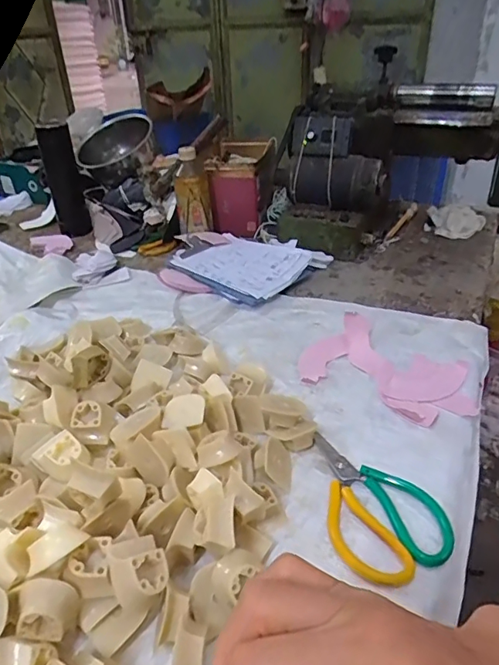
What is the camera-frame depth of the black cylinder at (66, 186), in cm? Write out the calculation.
Edge pixels: (50, 122), (77, 237)
Real span parallel to the image plane ≈ 24.4 cm
Span in the image = √((77 - 50)² + (237 - 122)²) = 118 px
Focal length ≈ 490 px
Depth = focal length · real span / span in the image = 490 · 24.4 / 118 = 101.3 cm
